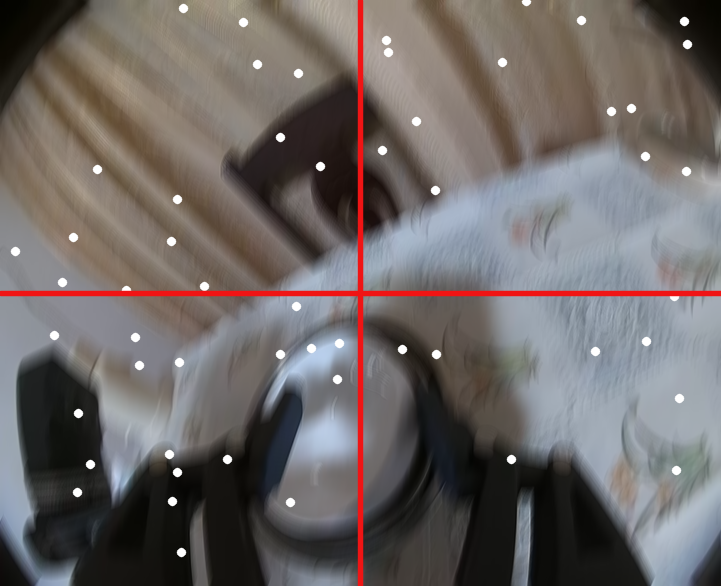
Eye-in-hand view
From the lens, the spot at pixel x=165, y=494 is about 48 mm away.
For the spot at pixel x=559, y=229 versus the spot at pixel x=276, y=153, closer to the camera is the spot at pixel x=559, y=229.
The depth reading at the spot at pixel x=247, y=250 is 663 mm.
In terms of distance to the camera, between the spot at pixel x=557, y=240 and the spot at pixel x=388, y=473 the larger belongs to the spot at pixel x=557, y=240.
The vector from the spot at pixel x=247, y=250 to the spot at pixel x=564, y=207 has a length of 680 mm.
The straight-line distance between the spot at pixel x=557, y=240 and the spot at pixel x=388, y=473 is 217 mm.
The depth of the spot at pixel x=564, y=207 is 198 mm.
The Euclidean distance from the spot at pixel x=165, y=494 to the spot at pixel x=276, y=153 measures 598 mm.
